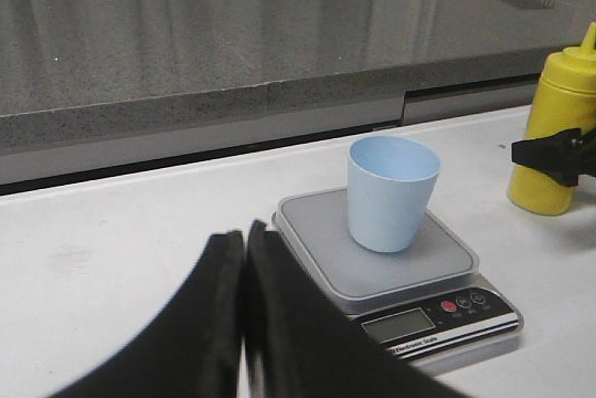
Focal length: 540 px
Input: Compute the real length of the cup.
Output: The real-world length of the cup comes to approximately 10.1 cm.
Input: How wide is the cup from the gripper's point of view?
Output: For the cup, the width is 6.7 cm.
